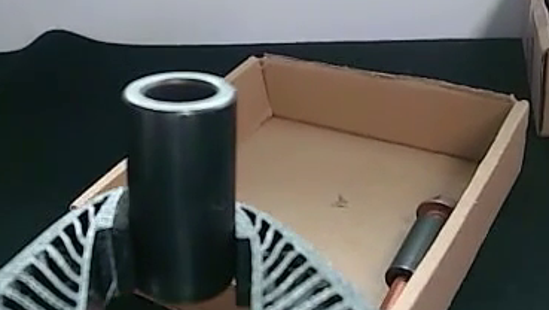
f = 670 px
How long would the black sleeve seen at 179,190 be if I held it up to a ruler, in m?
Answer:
0.042 m
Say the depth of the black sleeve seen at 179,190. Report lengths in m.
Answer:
0.117 m
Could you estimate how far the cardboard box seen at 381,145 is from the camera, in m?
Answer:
0.370 m
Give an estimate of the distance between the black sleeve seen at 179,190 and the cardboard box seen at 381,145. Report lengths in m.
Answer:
0.275 m
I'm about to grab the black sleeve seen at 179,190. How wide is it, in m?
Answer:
0.019 m
